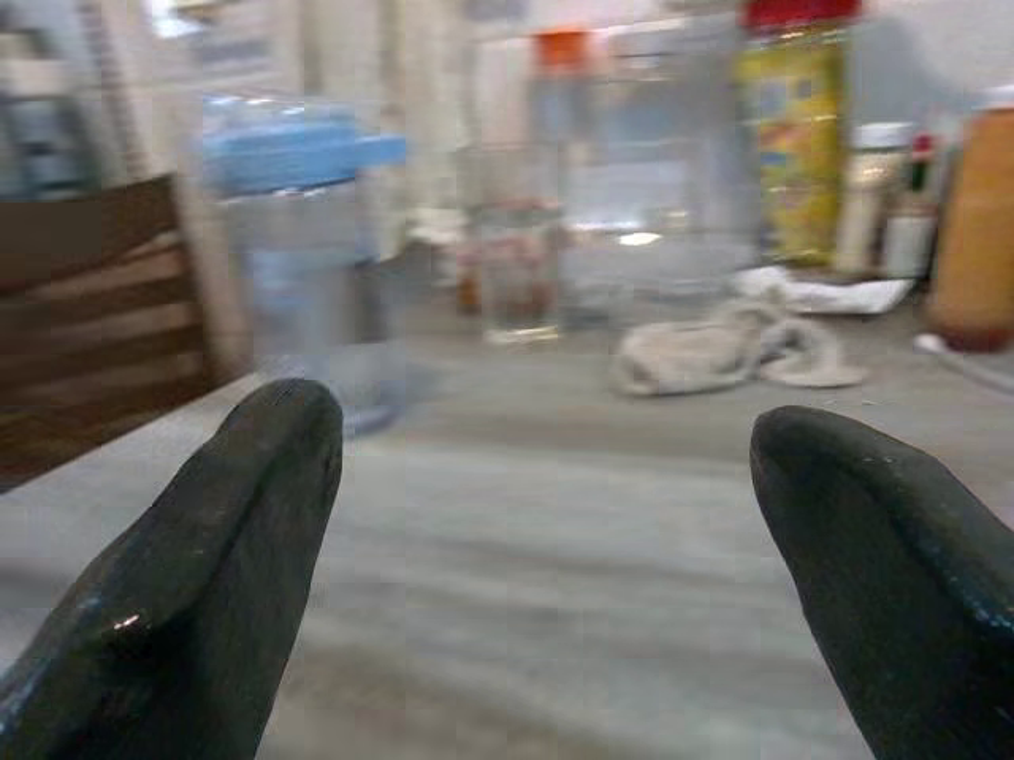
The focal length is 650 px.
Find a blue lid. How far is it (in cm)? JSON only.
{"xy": [270, 146], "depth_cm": 31.9}
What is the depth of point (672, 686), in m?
0.21
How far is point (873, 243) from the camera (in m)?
0.57
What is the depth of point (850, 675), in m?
0.08
